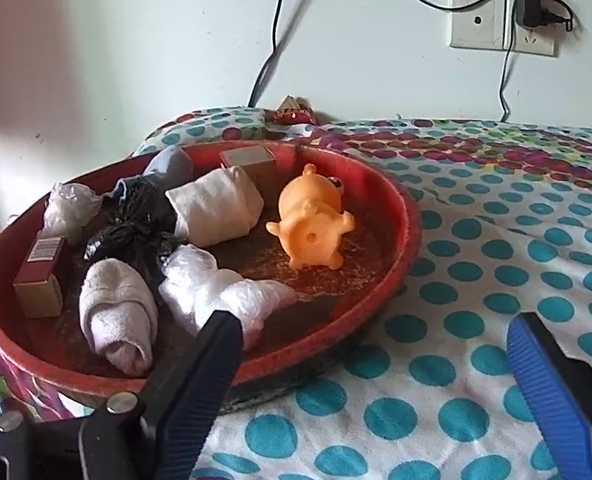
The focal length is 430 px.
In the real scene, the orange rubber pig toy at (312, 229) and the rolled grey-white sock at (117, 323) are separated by 13.9 cm, point to point.
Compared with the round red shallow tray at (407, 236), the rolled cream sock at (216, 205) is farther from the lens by 6.1 cm.
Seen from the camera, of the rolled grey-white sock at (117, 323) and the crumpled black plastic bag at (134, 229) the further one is the crumpled black plastic bag.
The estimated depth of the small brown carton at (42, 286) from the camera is 25.1 cm.
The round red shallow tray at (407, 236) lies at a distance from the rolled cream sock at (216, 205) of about 14.4 cm.
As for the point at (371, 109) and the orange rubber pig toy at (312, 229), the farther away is the point at (371, 109).
